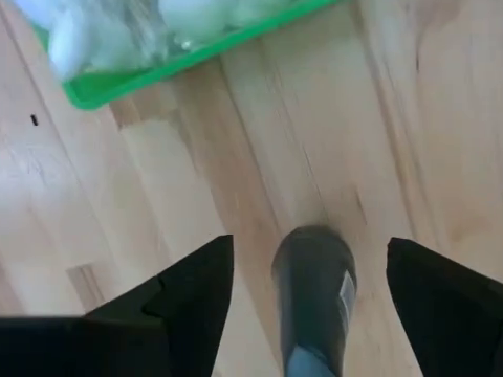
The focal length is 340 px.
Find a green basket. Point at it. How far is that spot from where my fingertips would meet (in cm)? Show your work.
Where the fingertips would meet: at (310, 247), depth ~ 10.9 cm
Green basket: at (94, 89), depth ~ 15.7 cm
Forward = object depth - fingertip depth = 15.7 - 10.9 = 4.8 cm
Right of the fingertips ~ -9.6 cm
Down from the fingertips ~ -6.5 cm
Straight-line distance = sqrt(forward**2 + right**2 + down**2) = sqrt(4.8**2 + (-9.6)**2 + (-6.5)**2) = 12.5 cm
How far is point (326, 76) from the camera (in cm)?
18.9
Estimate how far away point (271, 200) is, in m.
0.211
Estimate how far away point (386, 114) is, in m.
0.189
